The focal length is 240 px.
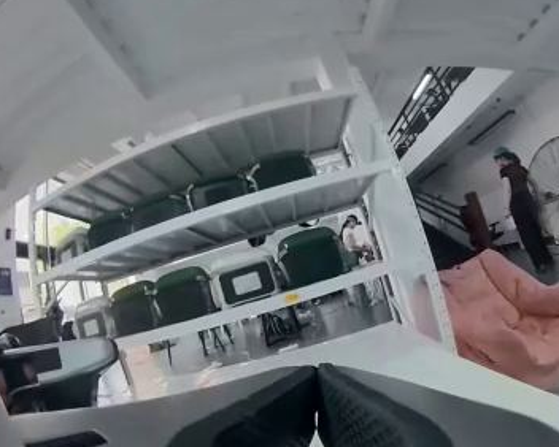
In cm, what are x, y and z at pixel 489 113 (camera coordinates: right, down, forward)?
(377.4, -218.2, 329.2)

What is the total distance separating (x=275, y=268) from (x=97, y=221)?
41.36 inches

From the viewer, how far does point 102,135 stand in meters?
1.954

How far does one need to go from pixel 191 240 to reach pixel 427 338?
1.426 m

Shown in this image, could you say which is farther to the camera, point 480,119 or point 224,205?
point 480,119

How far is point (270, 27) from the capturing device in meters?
1.726

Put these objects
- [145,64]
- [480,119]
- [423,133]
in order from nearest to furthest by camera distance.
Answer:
[145,64] < [480,119] < [423,133]

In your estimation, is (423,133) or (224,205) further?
(423,133)

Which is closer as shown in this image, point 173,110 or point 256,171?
point 256,171

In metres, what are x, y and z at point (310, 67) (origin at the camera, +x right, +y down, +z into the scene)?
(0.230, -1.353, 1.899)

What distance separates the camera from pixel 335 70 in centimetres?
171.2

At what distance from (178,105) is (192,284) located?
1545 mm

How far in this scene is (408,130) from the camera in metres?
5.250

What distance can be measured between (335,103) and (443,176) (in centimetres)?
560.0

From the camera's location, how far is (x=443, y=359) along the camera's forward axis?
49.2cm

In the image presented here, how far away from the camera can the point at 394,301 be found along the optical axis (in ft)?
4.682

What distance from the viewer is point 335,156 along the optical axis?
5.692ft

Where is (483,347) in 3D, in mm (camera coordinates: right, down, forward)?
(974, 592, 816)

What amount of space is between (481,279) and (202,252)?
76.11 inches

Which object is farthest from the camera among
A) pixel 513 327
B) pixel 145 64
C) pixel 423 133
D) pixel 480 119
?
pixel 423 133

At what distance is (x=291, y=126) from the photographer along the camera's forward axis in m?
1.353

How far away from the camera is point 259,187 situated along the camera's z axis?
1170 mm

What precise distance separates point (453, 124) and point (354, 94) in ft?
12.620
